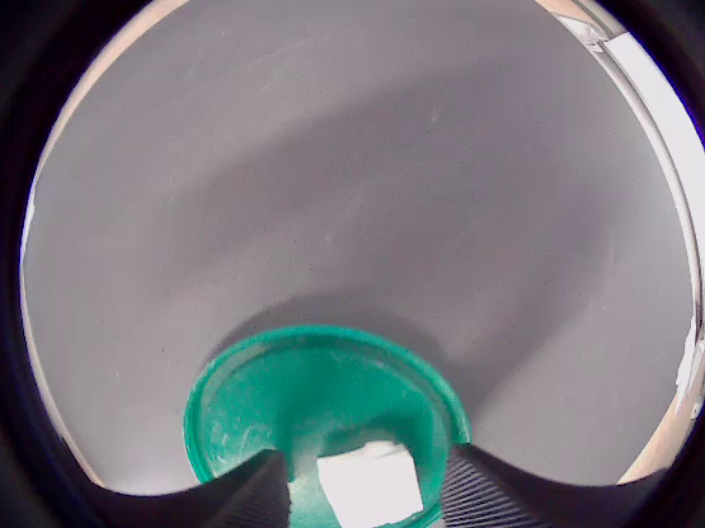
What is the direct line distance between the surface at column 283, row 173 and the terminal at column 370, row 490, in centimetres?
9.4
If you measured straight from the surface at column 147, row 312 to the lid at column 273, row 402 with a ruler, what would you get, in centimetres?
4.7
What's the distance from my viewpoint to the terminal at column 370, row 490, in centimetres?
8.3
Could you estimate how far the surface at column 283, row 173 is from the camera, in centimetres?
9.4
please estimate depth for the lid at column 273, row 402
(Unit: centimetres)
8.7
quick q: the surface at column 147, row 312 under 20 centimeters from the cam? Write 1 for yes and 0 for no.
1
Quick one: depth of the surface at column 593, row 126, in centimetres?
10.4
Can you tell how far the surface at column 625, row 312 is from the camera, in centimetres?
10.0
